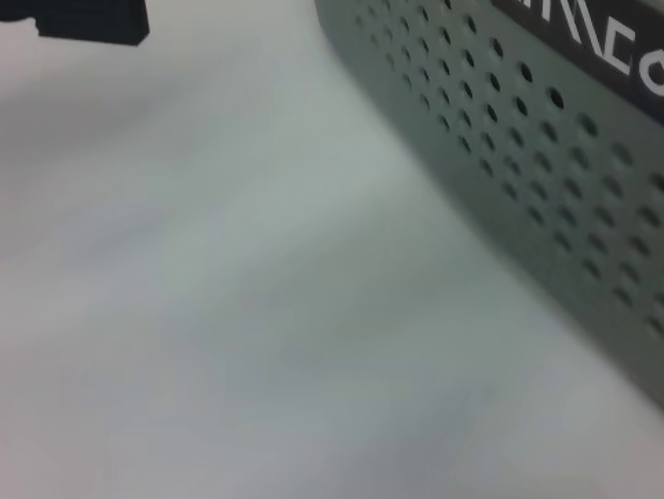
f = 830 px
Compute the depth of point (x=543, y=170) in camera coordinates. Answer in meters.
0.205 m

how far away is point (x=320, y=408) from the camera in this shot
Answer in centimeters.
24.2 cm

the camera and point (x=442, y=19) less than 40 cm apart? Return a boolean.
true

